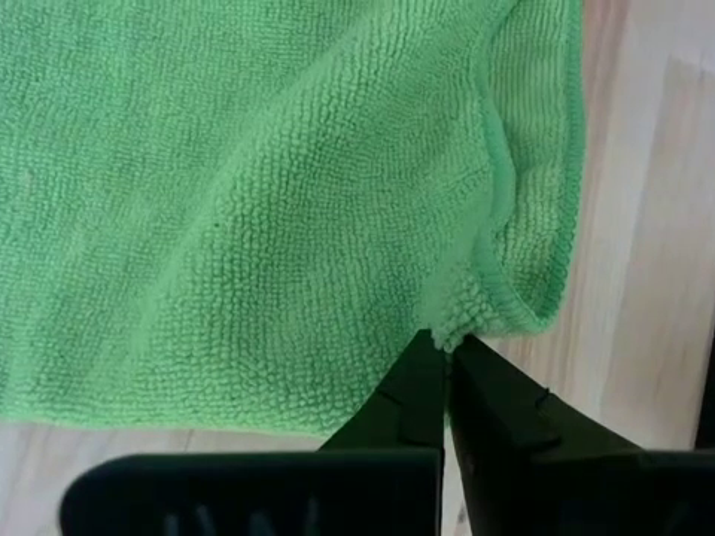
Taking 220 millimeters as the threshold, is point 371,204 beyond it from the camera?

no

Can you tell me whether point 194,393 or point 24,468 is closer to the camera? Answer in a sentence.

Point 194,393 is closest.

For point 534,75 and point 295,396, which is farther from the camera? Answer in a sentence.

Point 534,75 is the more distant one.

